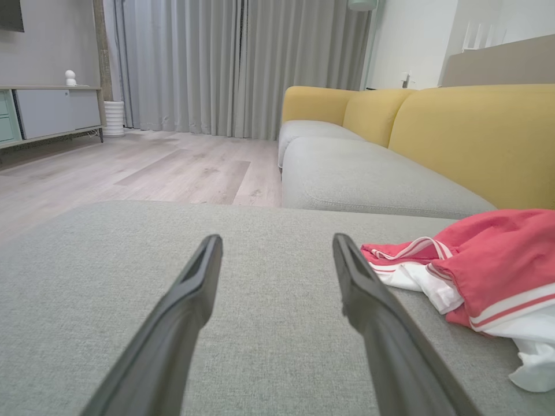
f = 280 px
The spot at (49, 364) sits 18.7 centimeters from the camera.
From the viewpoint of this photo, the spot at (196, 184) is 178.3 centimeters away.
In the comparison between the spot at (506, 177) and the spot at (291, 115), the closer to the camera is the spot at (506, 177).
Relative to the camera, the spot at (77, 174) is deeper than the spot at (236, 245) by 140.3 centimeters.
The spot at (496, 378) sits 20.4 centimeters from the camera.
